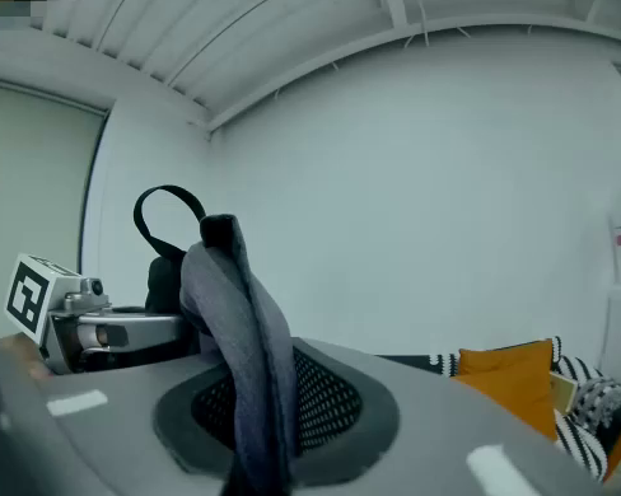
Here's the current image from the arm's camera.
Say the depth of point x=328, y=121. 1.28 m
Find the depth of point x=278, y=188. 1.41 m
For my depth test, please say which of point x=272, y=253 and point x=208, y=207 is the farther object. point x=208, y=207
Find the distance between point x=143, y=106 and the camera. 1.14 m
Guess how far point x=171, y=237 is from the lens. 1.33 m
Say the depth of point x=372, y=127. 1.16 m
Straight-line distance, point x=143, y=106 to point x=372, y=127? 2.01 m
